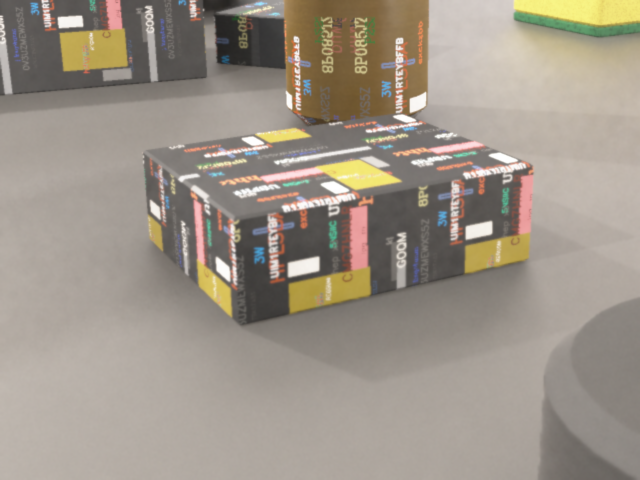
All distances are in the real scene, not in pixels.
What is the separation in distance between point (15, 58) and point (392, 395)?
1.180 feet

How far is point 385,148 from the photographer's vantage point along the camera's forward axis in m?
0.31

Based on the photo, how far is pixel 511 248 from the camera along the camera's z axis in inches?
11.80

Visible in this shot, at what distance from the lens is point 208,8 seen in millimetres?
781

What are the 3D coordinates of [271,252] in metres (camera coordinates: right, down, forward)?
(-0.012, 0.003, 0.264)

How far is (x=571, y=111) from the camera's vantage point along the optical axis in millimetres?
472

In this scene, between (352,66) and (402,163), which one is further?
(352,66)

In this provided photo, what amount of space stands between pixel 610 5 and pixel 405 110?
0.26 m

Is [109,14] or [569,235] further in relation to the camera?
[109,14]

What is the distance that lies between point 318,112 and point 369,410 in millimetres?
237

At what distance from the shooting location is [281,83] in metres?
0.54

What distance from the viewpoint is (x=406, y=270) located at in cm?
28.5

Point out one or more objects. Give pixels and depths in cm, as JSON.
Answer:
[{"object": "box", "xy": [334, 212], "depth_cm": 26.9}]

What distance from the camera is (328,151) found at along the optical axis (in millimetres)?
310

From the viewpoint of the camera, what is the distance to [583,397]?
0.16 m

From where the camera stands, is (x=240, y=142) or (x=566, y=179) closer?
(x=240, y=142)

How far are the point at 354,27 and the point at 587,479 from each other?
299mm

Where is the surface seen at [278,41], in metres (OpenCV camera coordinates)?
(-0.023, -0.108, 0.571)
